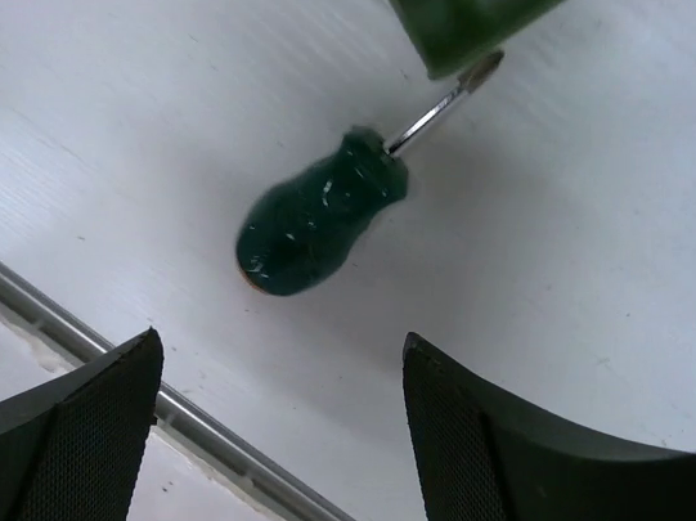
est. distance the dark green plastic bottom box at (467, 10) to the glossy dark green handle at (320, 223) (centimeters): 6.7
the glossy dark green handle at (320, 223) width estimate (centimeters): 2.9
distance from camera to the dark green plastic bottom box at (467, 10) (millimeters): 128
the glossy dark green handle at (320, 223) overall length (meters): 0.058
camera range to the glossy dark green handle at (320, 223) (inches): 5.9
